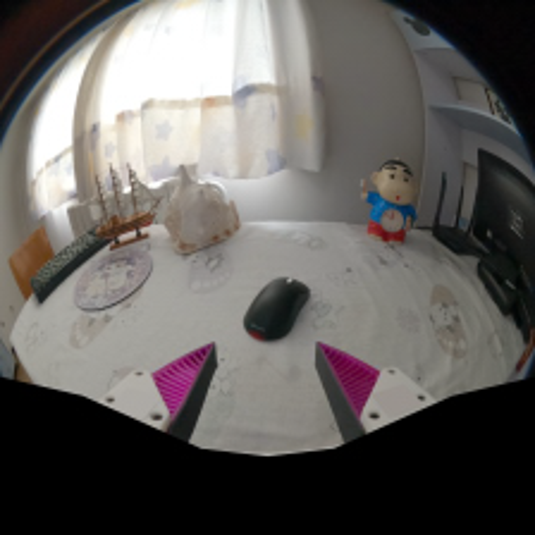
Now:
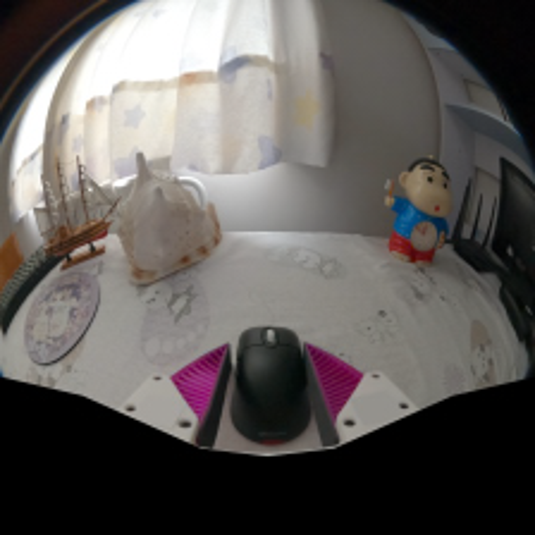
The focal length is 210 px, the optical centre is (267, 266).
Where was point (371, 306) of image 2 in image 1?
[341, 266]
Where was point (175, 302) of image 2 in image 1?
[210, 262]
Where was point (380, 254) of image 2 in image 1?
[357, 235]
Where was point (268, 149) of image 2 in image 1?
[274, 159]
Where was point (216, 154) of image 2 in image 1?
[234, 163]
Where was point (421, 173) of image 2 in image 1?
[386, 171]
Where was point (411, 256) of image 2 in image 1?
[383, 236]
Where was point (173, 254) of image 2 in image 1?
[208, 233]
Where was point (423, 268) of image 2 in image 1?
[394, 246]
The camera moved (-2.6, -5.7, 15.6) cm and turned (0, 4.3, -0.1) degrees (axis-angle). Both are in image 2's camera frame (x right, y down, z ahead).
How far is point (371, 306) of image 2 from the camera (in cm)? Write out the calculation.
Same point in image 1: (341, 266)
Lens distortion: too large to triangulate
Estimated depth ≈ 26.4 cm
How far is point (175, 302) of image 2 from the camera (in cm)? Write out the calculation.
Same point in image 1: (210, 262)
Lens distortion: too large to triangulate
Estimated depth ≈ 25.6 cm
